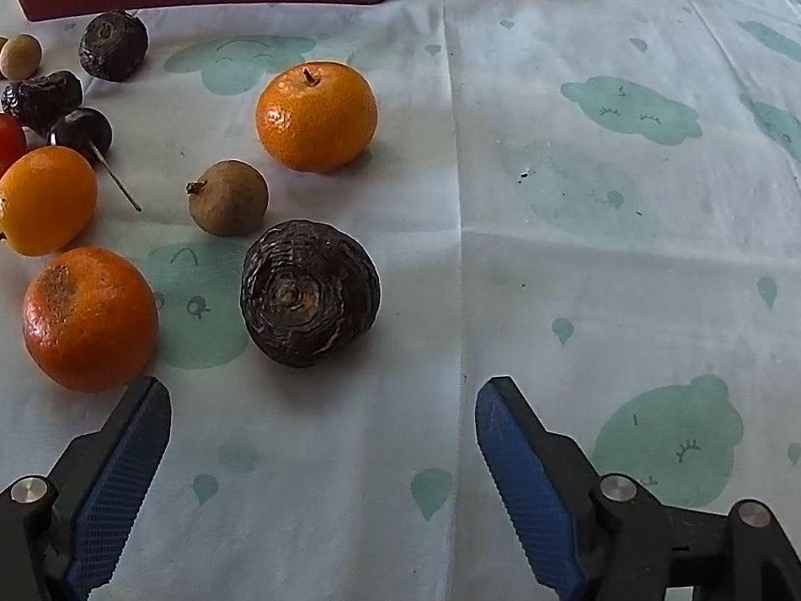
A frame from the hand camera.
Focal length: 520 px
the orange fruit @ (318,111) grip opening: 4.1 centimeters
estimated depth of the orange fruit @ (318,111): 16.4 centimeters
